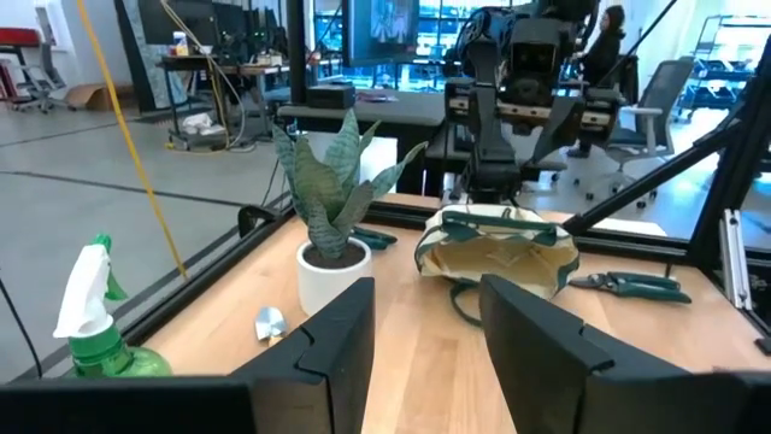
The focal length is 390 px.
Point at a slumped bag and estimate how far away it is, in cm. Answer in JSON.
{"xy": [496, 246], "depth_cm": 52.9}
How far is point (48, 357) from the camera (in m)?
1.510
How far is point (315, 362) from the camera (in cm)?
6.1
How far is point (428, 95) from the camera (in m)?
1.384
